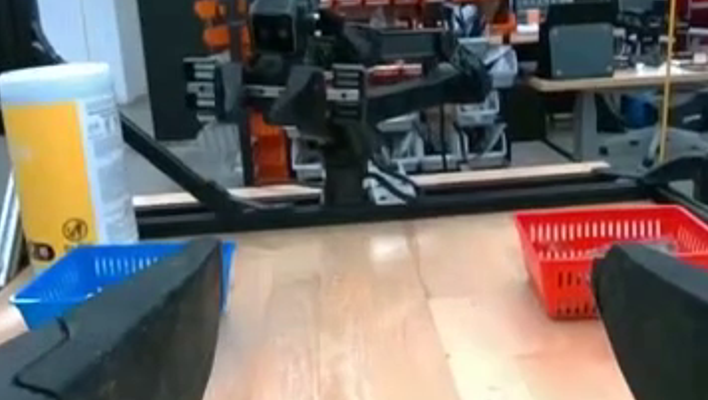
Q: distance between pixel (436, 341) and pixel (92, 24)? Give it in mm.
Between pixel (436, 341) and pixel (92, 24), the distance is 5068 mm.

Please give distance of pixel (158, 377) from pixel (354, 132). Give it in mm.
The segment joining pixel (158, 377) and pixel (354, 132) has a length of 673 mm.

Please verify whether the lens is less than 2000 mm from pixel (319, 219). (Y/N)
Y

